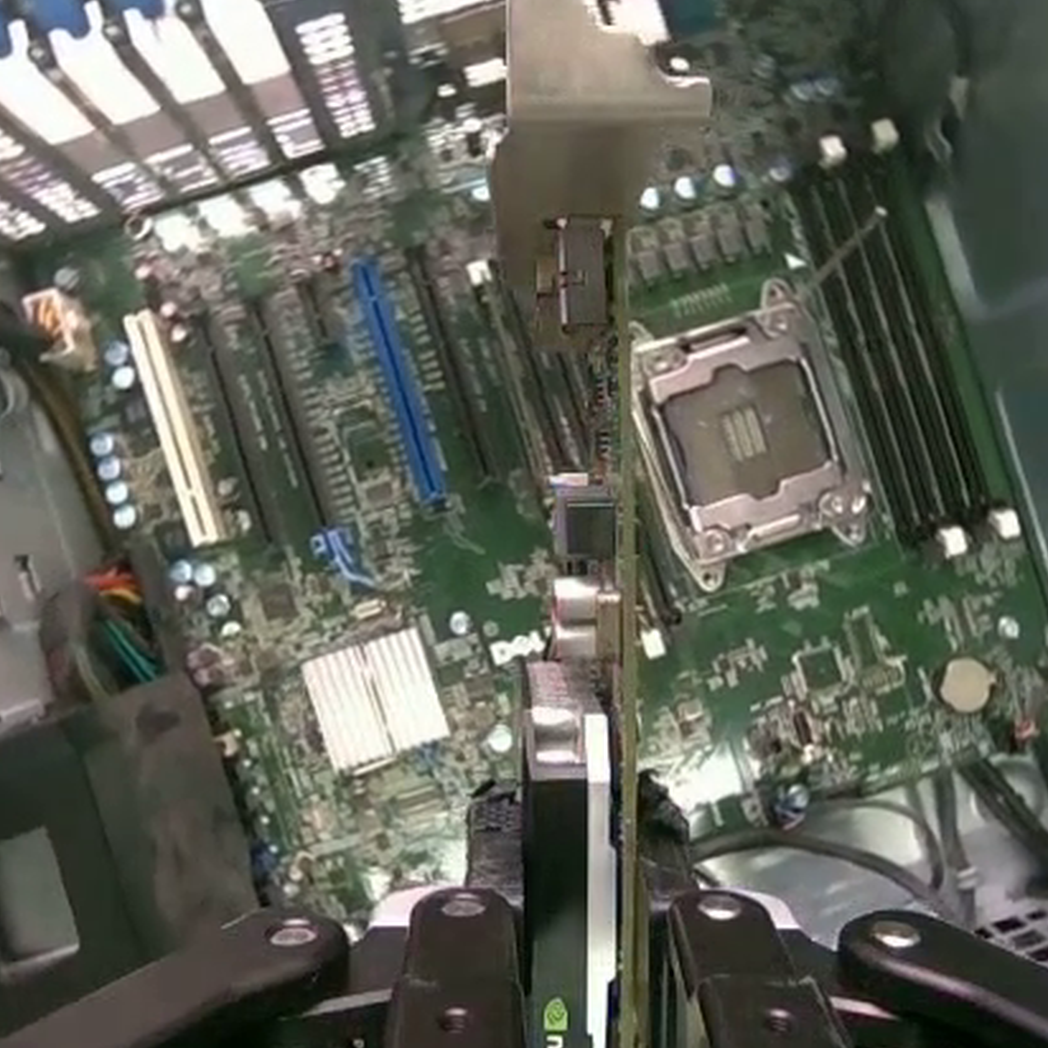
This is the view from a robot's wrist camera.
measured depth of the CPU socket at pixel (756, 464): 37.6 centimetres
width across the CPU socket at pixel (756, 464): 7.8 centimetres
